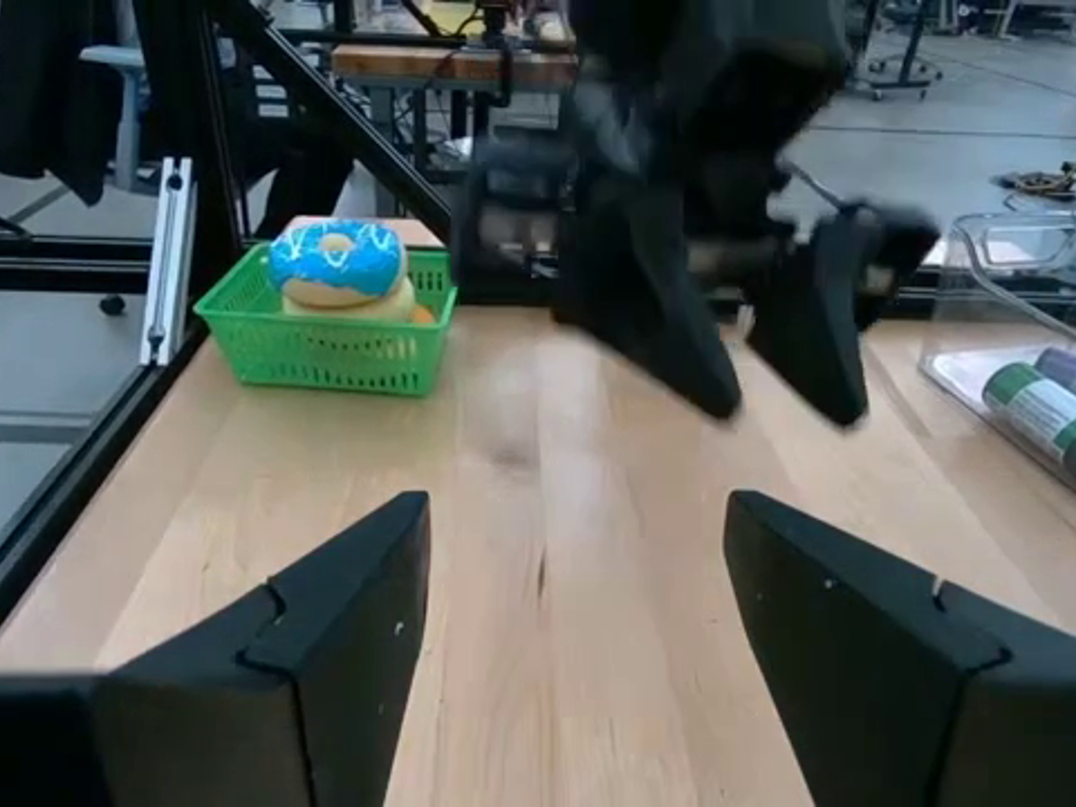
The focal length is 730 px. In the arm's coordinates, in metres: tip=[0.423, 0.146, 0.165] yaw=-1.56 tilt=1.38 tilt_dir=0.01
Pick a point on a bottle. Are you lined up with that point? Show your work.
Bottle: pixel (1056, 422)
Spot straight below the gripper: below the picture
Gap right in the picture ≈ 0.293 m
Gap up in the picture ≈ 0.258 m
Picture right, in the arm's axes = (cos(yaw), sin(yaw)) = (cos(-1.56), sin(-1.56)) = (0.011, -1.000)
Picture up, in the arm's axes = (-sin(yaw), cos(yaw)) = (1.000, 0.011)
Move = gap right * picture right + gap up * picture up = 0.293 * (0.011, -1.000) + 0.258 * (1.000, 0.011) = (0.261, -0.290) m
Target = tip + move = (0.423, 0.146) + (0.261, -0.290) = (0.684, -0.144) m
Length of the move = sqrt(0.261^2 + (-0.290)^2) = 0.390 m
Lined up (within 0.02 m)? 0.390 >= 0.02, so no
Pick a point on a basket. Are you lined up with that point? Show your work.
Basket: pixel (285, 350)
Spot straight below the gripper: below the picture
Gap right in the picture ≈ -0.149 m
Gap up in the picture ≈ 0.301 m
Picture right, in the arm's axes = (cos(yaw), sin(yaw)) = (cos(-1.56), sin(-1.56)) = (0.011, -1.000)
Picture up, in the arm's axes = (-sin(yaw), cos(yaw)) = (1.000, 0.011)
Move = gap right * picture right + gap up * picture up = -0.149 * (0.011, -1.000) + 0.301 * (1.000, 0.011) = (0.299, 0.152) m
Target = tip + move = (0.423, 0.146) + (0.299, 0.152) = (0.722, 0.298) m
Length of the move = sqrt(0.299^2 + 0.152^2) = 0.335 m
Lined up (within 0.02 m)? 0.335 >= 0.02, so no
